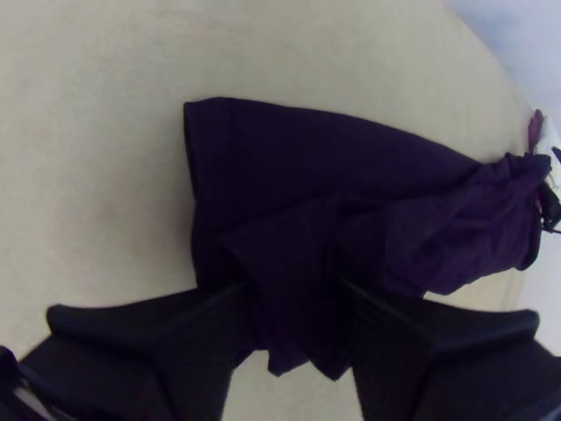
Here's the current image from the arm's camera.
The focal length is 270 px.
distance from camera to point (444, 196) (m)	0.205
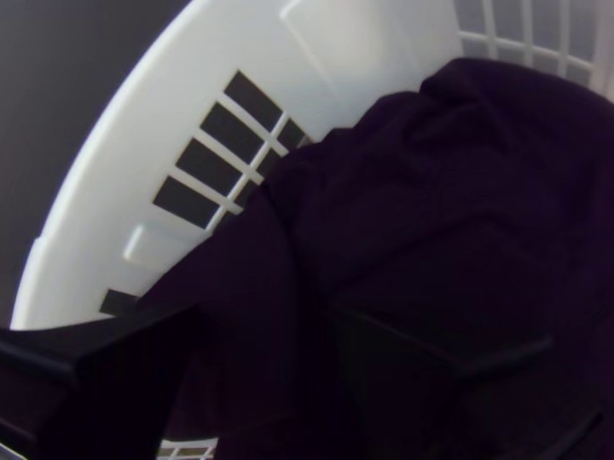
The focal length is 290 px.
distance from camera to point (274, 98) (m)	0.147
